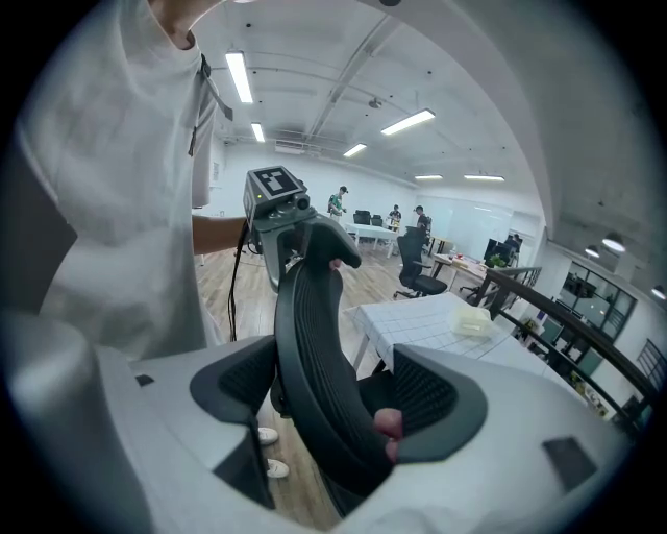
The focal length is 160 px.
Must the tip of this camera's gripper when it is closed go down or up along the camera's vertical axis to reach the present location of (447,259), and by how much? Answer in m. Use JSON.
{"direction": "up", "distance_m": 0.130}

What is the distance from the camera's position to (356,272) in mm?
3538

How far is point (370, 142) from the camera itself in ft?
16.984

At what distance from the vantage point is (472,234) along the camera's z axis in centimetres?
493.3

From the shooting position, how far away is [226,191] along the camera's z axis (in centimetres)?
514.9

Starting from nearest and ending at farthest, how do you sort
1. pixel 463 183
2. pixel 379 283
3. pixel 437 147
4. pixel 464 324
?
pixel 464 324, pixel 379 283, pixel 437 147, pixel 463 183

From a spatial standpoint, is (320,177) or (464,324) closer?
(464,324)

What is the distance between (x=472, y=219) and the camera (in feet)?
16.084

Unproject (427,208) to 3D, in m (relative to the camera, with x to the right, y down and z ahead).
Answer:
(4.531, -2.684, 6.719)

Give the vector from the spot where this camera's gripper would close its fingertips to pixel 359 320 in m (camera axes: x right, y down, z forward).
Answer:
(0.161, 0.296, 0.818)

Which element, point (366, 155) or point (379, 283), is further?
point (366, 155)

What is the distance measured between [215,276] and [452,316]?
10.874 ft

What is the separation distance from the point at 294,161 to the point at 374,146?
3298 millimetres

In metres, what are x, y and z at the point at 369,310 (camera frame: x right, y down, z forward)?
(0.204, 0.267, 0.871)

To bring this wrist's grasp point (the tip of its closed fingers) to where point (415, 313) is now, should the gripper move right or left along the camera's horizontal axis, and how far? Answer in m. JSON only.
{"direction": "right", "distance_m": 0.505}

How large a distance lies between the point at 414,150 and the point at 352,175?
2742 millimetres

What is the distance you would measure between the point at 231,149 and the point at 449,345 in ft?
25.755

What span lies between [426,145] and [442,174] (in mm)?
1992

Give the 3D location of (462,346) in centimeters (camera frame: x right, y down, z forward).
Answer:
(67.2, 43.5, 63.3)

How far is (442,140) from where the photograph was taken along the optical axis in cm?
375.7

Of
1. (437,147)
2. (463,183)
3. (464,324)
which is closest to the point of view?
(464,324)

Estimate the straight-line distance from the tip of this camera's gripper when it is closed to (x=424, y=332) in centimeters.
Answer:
85.1

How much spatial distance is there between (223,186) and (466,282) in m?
8.992

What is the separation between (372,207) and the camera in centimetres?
668.3

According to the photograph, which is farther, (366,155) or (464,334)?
(366,155)

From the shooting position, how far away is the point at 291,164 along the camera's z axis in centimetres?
546.8

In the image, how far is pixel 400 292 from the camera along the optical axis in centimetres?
272.3
